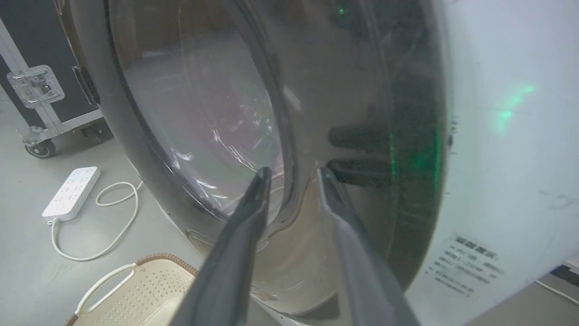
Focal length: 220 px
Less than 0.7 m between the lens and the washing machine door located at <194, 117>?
yes
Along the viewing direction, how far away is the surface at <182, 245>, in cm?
That's 63.5 cm.
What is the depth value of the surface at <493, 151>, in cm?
Looks like 9.5 cm.
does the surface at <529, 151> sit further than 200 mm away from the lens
no
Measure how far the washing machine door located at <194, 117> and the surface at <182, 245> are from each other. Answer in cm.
About 44.5 cm, straight-line.
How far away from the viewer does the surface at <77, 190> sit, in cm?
Estimated at 75.4 cm.
